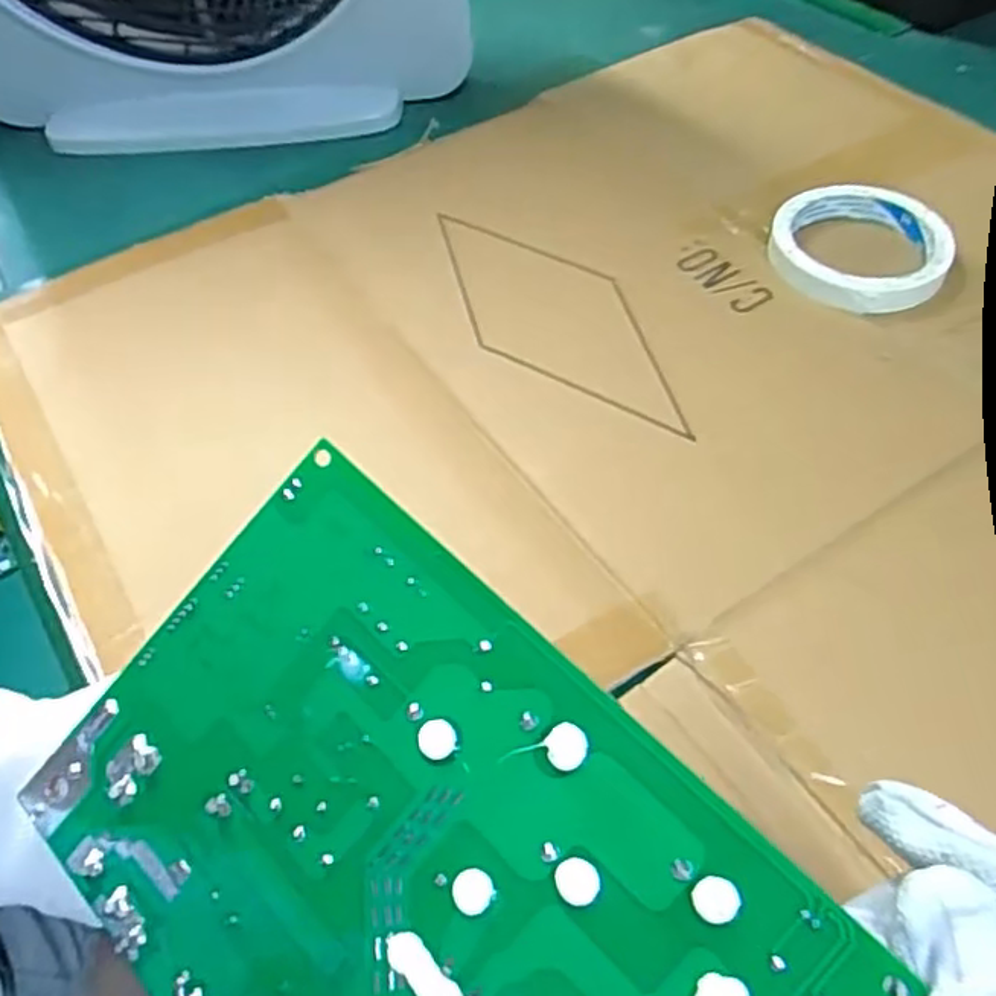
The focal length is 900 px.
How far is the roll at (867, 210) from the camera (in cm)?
50.5
